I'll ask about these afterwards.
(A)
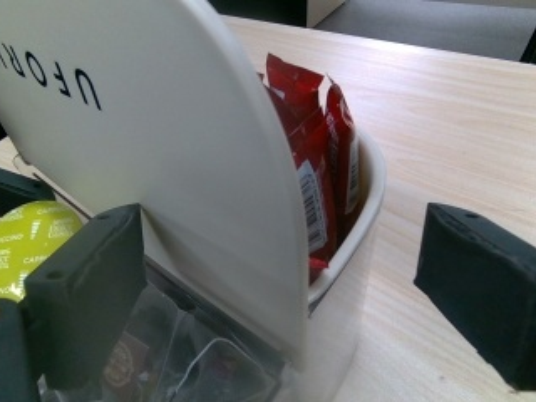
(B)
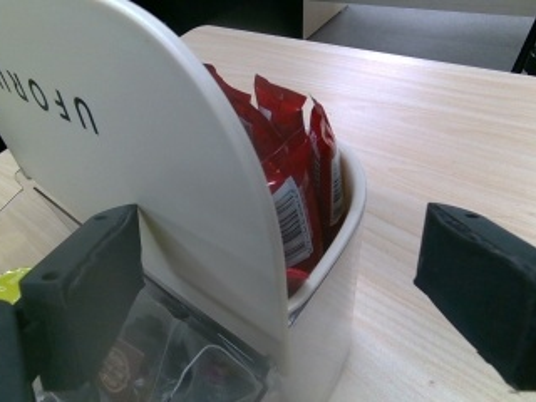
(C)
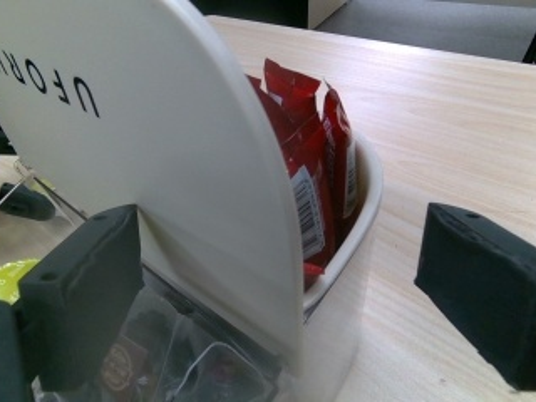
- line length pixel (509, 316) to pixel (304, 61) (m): 0.410
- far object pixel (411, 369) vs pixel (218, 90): pixel (411, 369)
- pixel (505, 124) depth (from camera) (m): 0.312
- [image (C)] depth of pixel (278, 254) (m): 0.074
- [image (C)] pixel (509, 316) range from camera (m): 0.071
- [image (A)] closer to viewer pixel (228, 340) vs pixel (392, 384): pixel (228, 340)
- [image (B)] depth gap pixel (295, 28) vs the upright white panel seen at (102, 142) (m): 1.277
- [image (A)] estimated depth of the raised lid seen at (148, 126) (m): 0.080
